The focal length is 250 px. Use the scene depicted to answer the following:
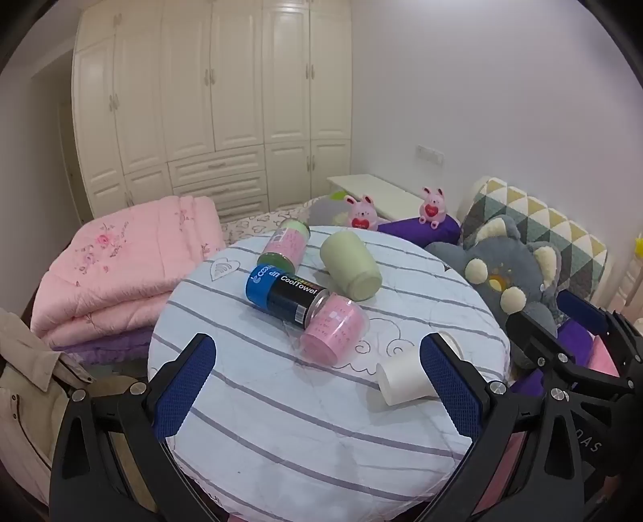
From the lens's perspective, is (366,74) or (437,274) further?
(366,74)

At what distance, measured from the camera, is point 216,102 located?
1.459 m

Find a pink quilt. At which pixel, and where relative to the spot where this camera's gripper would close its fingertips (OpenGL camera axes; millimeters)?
[120, 265], offset (-730, 33, -585)

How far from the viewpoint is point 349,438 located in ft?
0.687

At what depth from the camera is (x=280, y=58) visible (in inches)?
56.06

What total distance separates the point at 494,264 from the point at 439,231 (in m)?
0.277

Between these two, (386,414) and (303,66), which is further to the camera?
(303,66)

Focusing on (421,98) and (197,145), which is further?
(197,145)

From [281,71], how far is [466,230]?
5.732ft

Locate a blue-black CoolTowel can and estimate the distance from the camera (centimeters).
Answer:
(285,294), 32.3 centimeters

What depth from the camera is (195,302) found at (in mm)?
377

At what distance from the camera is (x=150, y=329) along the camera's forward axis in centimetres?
72.8

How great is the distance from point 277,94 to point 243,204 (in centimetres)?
97.0

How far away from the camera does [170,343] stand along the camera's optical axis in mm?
303

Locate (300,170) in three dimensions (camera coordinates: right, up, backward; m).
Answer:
(-0.137, 0.821, -2.050)

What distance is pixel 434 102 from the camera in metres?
1.101

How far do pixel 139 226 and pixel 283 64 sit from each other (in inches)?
62.44

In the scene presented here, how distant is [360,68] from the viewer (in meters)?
1.556

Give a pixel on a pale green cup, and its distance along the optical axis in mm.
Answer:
(351,265), 372 mm

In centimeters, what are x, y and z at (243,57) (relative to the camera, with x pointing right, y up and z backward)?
(-54.5, 155.9, -131.6)
